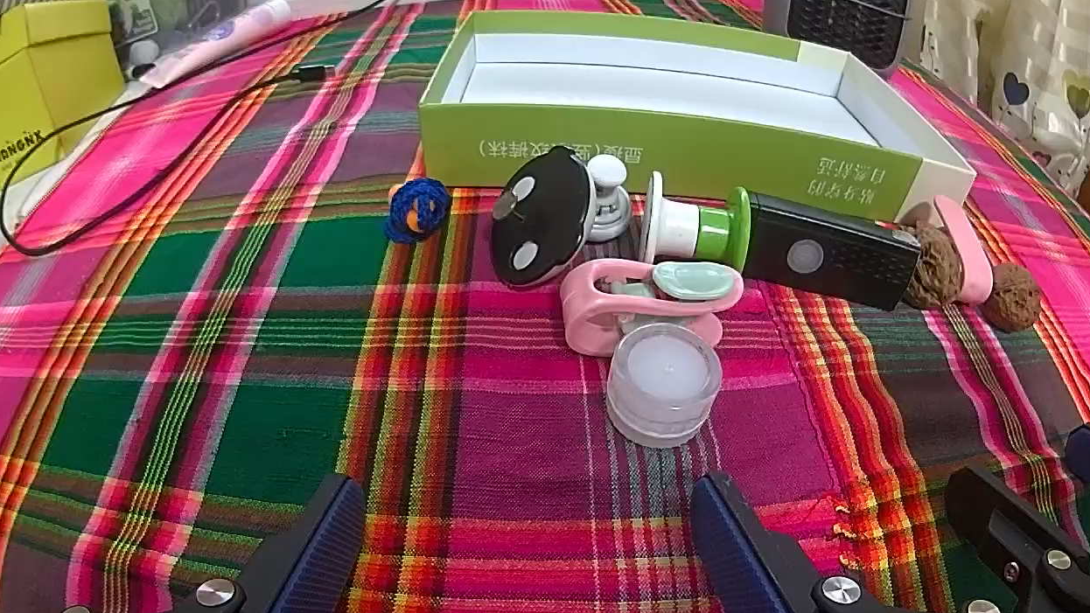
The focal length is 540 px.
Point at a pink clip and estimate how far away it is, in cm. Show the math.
Location: (594, 313)
Edges: (562, 307), (730, 307)
Size in the image = 730 - 562 = 168 px
Physical size: about 4.5 cm
Depth = focal length * physical size / size in the image = 540 * 4.5 / 168 = 14.5 cm
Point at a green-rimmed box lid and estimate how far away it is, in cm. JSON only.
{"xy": [730, 135], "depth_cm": 17.8}
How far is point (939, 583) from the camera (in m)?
0.098
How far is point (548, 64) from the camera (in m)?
0.290
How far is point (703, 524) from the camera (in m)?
0.107
